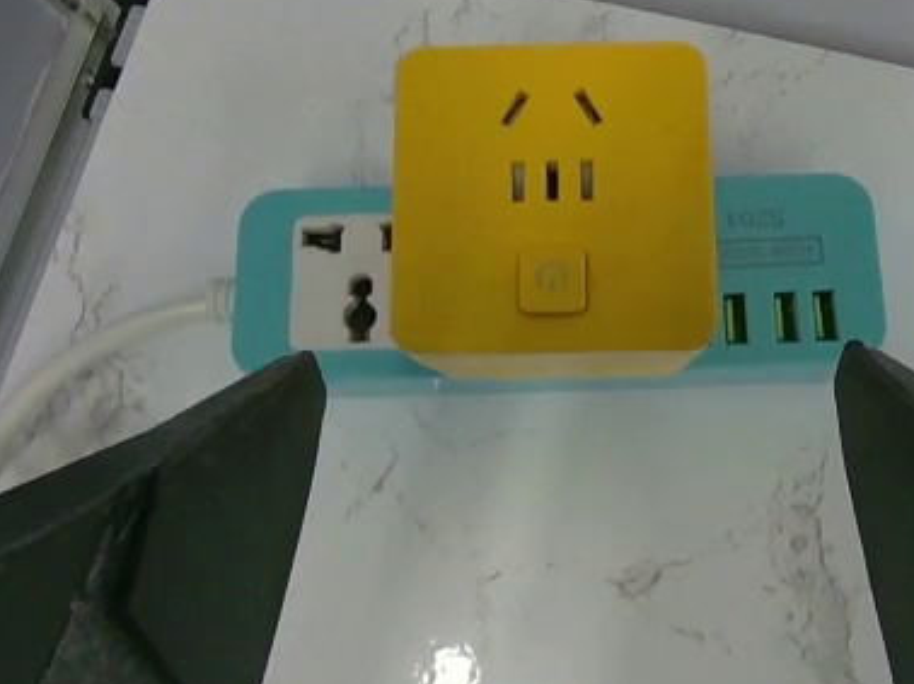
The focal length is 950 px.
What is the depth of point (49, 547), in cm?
7.7
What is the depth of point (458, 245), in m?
0.174
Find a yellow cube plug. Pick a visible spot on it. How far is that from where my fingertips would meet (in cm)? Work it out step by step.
Where the fingertips would meet: pixel (576, 377), depth: about 14.9 cm
Yellow cube plug: pixel (554, 254), depth: about 17.2 cm
Ahead = object depth - fingertip depth = 17.2 - 14.9 = 2.3 cm
Right of the fingertips: about -0.4 cm
Down from the fingertips: about -1.9 cm
Distance = sqrt(ahead^2 + right^2 + down^2) = sqrt(2.3^2 + (-0.4)^2 + (-1.9)^2) = 3.0 cm
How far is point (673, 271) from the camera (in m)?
0.172
